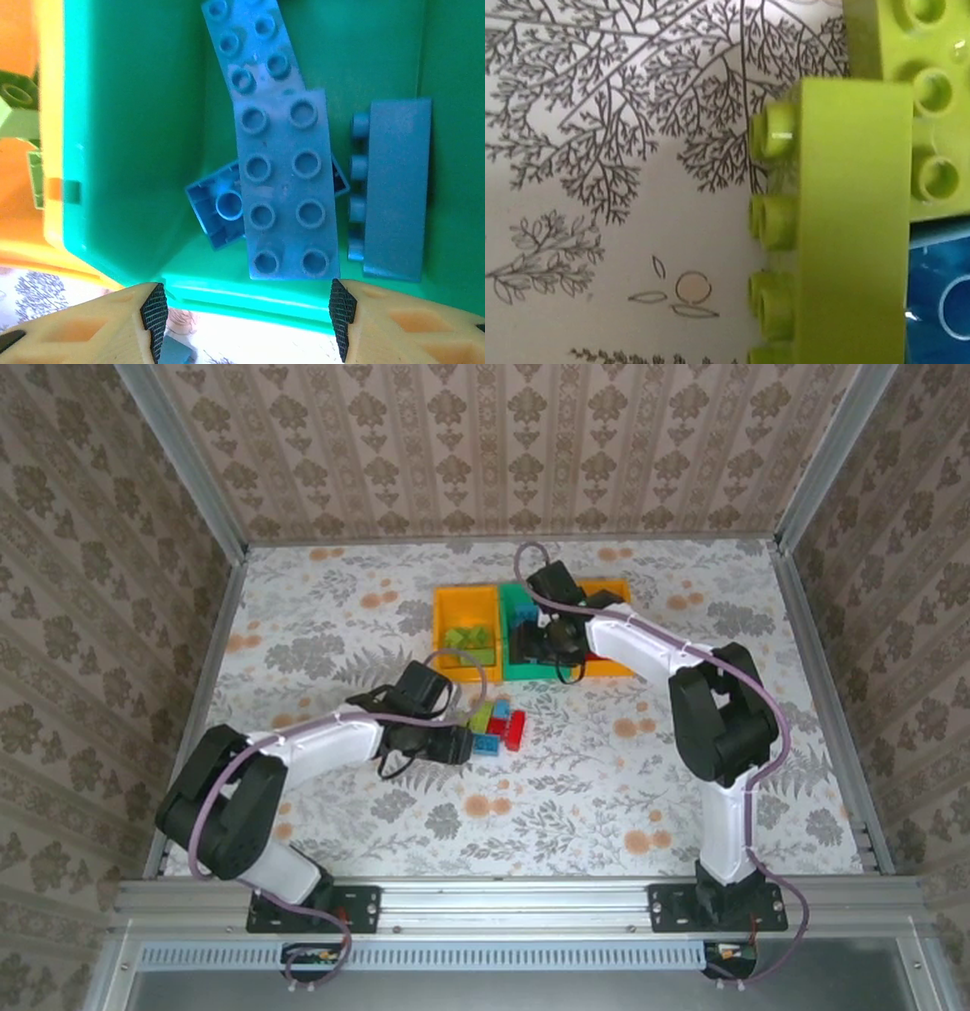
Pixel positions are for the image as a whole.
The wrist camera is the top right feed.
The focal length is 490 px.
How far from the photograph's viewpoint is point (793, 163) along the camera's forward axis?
8.1 cm

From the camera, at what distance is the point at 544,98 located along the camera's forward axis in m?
0.104

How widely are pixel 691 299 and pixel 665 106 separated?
0.135ft

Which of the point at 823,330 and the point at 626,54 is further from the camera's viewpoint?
the point at 626,54

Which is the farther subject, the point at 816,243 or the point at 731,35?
the point at 731,35

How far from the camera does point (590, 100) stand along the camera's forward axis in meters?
0.105

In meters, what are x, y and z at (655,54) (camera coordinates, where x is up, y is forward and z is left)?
(0.026, 0.106, 0.015)

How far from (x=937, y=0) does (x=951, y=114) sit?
2.1cm

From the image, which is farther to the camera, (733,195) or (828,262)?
(733,195)

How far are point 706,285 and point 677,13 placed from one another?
0.058 metres

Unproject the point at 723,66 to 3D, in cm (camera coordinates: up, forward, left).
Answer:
(2.4, 10.7, 0.1)

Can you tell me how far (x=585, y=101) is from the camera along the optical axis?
10.5cm

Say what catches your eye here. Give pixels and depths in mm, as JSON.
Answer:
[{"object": "flat lime brick", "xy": [946, 52], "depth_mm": 91}]

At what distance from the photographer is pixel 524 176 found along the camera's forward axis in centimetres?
10.4

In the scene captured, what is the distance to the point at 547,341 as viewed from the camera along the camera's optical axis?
104 millimetres

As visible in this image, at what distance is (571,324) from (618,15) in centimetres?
6.4

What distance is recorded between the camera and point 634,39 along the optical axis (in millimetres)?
106

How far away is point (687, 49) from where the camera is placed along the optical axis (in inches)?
4.21
